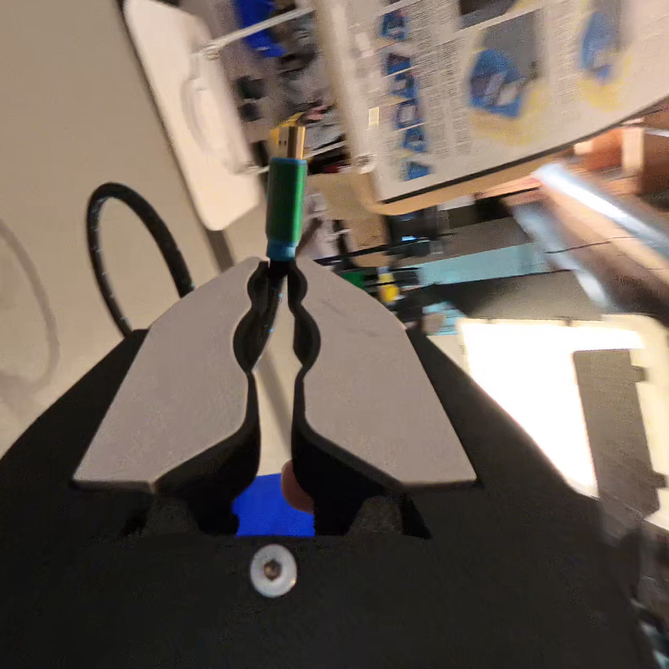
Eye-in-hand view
Pixel (114, 384) to pixel (472, 393), how far?
1. 0.407 m
2. 0.126 m
3. 0.227 m
4. 0.070 m
4
Distance from pixel (427, 658) to pixel (634, 554)?
1. 2.538 m
2. 5.448 m
3. 1.182 m
4. 0.551 m
4
Say the depth of pixel (472, 393).
1. 0.085 m
2. 0.042 m
3. 0.176 m
1
pixel (601, 377) or pixel (104, 143) nearer to camera
1. pixel (104, 143)
2. pixel (601, 377)
1
I want to know how far pixel (427, 658) is from the camera.
1. 0.049 m
2. 0.025 m
1
